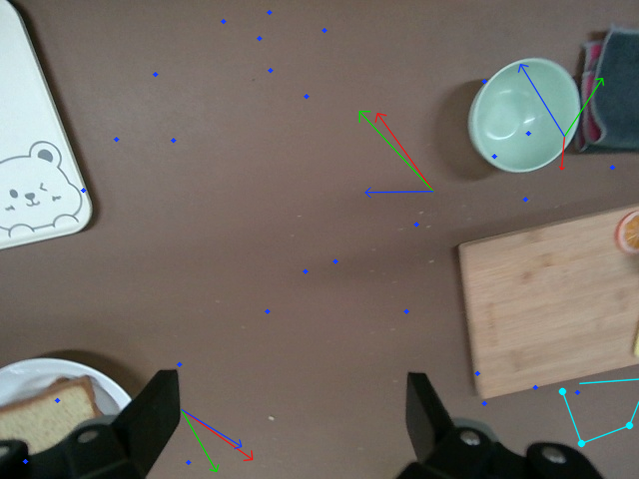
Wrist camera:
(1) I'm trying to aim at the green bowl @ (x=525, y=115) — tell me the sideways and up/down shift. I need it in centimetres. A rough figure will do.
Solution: right: 26 / up: 18
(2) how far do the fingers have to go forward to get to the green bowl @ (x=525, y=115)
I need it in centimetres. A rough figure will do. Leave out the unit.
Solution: 32
